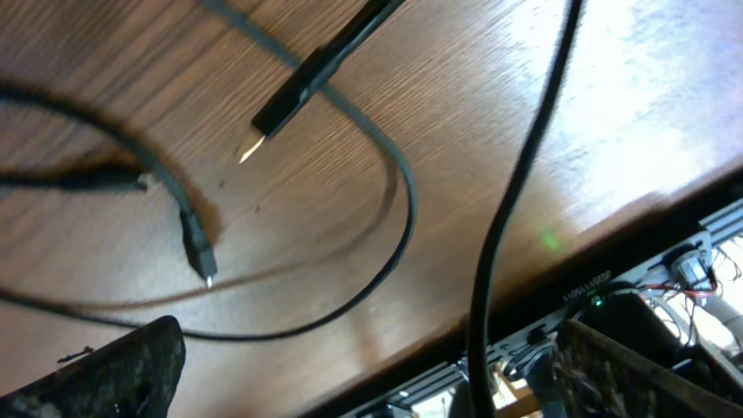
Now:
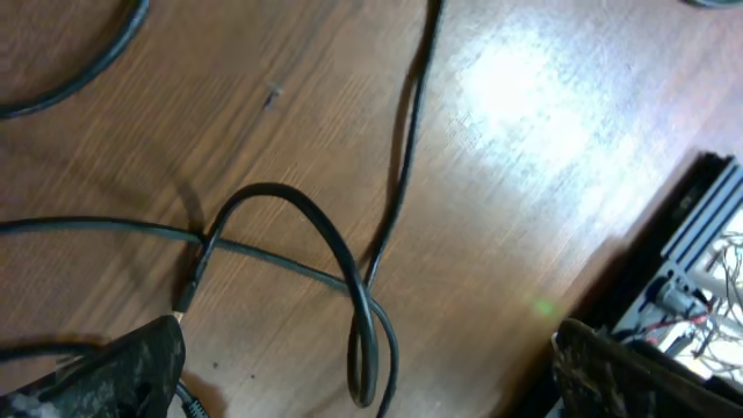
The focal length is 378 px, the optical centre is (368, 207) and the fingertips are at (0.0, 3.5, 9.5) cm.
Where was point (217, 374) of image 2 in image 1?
[221, 194]
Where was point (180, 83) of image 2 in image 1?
out of view
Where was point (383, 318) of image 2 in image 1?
[412, 192]
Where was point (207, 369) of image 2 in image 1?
[211, 186]
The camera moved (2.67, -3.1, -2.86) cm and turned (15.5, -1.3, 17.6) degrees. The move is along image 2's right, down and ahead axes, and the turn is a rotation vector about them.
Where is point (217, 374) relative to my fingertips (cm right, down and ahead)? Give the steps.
Match in image 1: (221, 194)
Lens distortion: small
With the camera's turn undone = (221, 194) rotated by (-15.5, 1.3, -17.6) degrees = (244, 342)
Parallax in y = 342 - 374 = -32 px
Pixels from centre = 342 - 207 = 135 px
Depth = (focal length * move down - pixels from centre * move ahead) / parallax = (378 * (-3.1) - 135 * (-2.86)) / (-32) = (-1171.8 - (-386.1)) / (-32) = -785.7 / (-32) = 24.6 cm
Right of the camera = (x - centre x) * depth / focal length = (217 - 368) * 24.6 / 378 = -9.8 cm
Down from the camera = (y - centre y) * depth / focal length = (374 - 207) * 24.6 / 378 = 10.9 cm
From the fingertips = (right, down, depth) - fingertips = (-9.8, 10.9, 24.6) - (0.0, 3.5, 9.5) = (-9.8, 7.4, 15.1) cm
Between the fingers? no
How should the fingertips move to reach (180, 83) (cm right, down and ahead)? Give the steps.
Match in image 1: out of view, so can't triangulate
Depth by eye: about 17.9 cm
Right of the camera = (x - centre x) * depth / focal length = (180 - 368) * 17.9 / 378 = -8.9 cm
Down from the camera = (y - centre y) * depth / focal length = (83 - 207) * 17.9 / 378 = -5.9 cm
From the fingertips = (right, down, depth) - fingertips = (-8.9, -5.9, 17.9) - (0.0, 3.5, 9.5) = (-8.9, -9.4, 8.4) cm
Between the fingers? no
